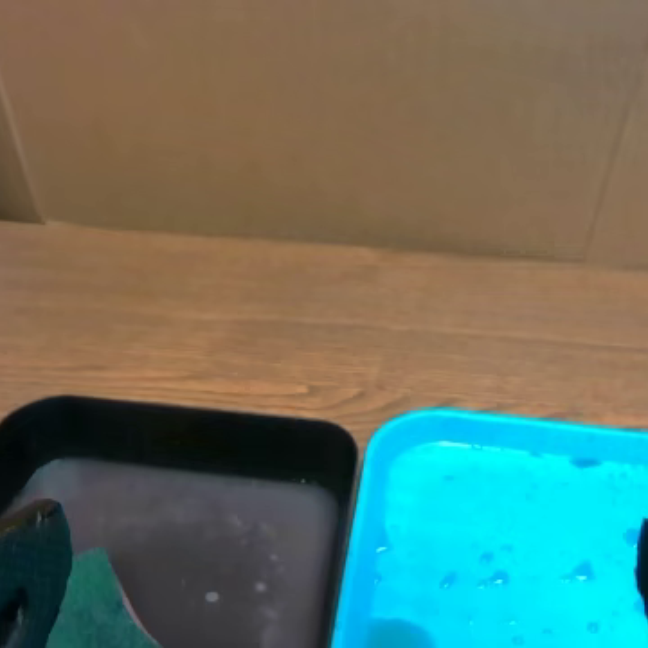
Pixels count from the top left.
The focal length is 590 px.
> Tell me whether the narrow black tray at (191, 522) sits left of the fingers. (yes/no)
yes
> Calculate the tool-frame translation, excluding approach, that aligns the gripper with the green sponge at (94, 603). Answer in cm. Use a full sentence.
To center the green sponge at (94, 603) on the tool axis, the gripper moves 10.1 cm to the left and 12.5 cm down.
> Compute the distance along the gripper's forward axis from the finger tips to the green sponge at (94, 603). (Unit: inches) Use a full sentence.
Depth-wise, along the approach, the green sponge at (94, 603) lies in front of the fingers by 3.3 in.
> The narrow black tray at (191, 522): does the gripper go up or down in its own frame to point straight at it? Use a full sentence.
To aim directly at the narrow black tray at (191, 522), the end effector must shift, in its own frame, down.
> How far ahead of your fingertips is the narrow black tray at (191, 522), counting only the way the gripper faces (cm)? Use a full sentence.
The fingertips would draw level with the narrow black tray at (191, 522) after a forward move of 15.2 cm.
